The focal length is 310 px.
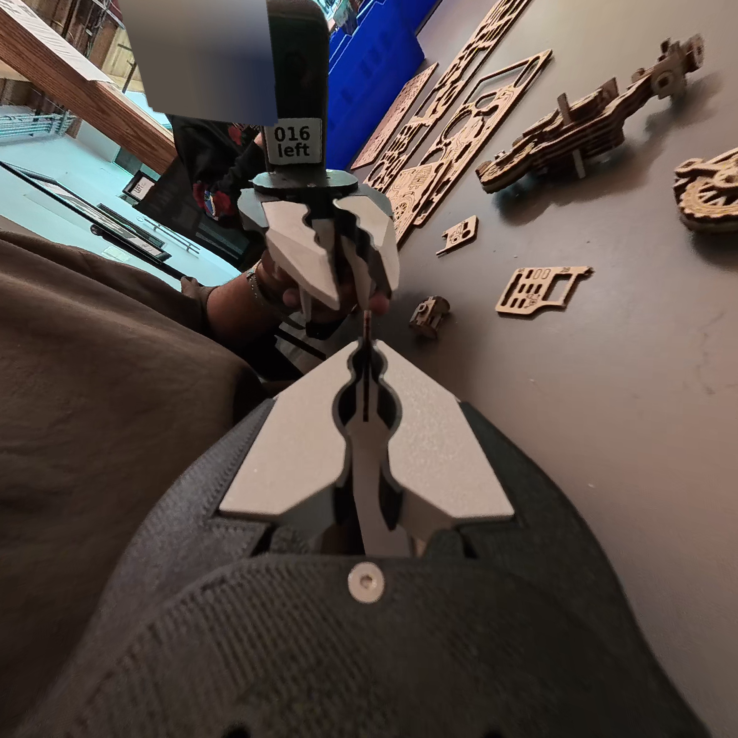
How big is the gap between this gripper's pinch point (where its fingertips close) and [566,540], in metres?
0.11

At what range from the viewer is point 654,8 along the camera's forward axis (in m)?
0.19

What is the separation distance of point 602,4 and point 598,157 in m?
0.17

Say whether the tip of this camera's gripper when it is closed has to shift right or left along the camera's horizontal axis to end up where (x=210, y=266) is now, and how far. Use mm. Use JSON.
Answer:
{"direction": "left", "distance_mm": 2242}

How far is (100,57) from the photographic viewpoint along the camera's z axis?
4.45m

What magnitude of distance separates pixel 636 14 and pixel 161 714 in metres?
0.38

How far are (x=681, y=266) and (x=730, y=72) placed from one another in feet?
0.35

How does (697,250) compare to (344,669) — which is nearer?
(344,669)

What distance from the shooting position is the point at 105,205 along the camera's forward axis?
13.429 ft

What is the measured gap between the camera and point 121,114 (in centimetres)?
141.2

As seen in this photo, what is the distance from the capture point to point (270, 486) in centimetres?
6.9

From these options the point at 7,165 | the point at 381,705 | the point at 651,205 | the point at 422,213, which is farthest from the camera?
the point at 7,165

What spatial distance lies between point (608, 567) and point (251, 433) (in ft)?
0.27

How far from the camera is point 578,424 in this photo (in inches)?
4.83

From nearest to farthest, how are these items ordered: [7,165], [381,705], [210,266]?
[381,705] < [7,165] < [210,266]

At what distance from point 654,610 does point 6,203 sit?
5033 mm

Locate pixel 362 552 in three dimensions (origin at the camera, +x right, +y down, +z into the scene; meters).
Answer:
(-0.004, 0.104, 0.174)

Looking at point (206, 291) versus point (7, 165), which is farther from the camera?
point (7, 165)

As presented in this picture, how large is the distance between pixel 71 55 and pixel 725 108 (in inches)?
88.71

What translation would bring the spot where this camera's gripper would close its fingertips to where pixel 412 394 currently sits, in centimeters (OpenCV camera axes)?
(1.4, 2.2, -5.5)

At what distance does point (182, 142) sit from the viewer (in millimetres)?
940

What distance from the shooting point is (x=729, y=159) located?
0.12m

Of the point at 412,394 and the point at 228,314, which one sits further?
the point at 228,314

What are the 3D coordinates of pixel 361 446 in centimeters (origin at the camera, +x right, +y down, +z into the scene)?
(-0.5, 5.2, 20.8)

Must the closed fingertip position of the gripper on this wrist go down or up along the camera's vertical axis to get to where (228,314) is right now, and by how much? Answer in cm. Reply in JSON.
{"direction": "up", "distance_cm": 4.7}

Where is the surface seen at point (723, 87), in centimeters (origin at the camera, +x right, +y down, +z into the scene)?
(16.1, -12.7, 14.0)

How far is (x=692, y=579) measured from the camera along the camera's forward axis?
8.6cm
